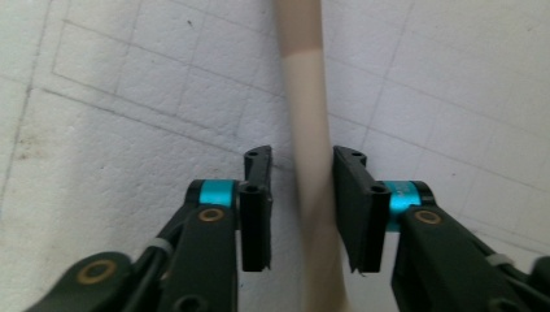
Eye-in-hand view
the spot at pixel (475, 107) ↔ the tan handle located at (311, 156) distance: 7 centimeters.
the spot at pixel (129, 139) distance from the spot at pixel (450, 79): 13 centimeters.
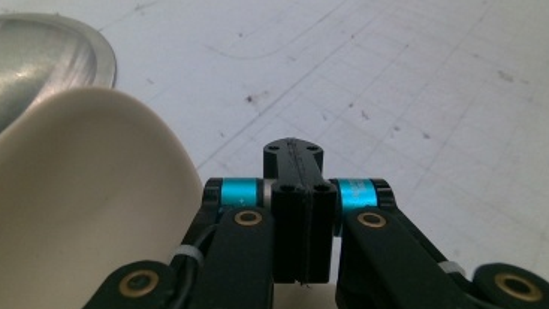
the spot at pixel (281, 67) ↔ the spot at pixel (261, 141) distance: 6 centimeters.
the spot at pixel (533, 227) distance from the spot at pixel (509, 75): 10 centimeters.
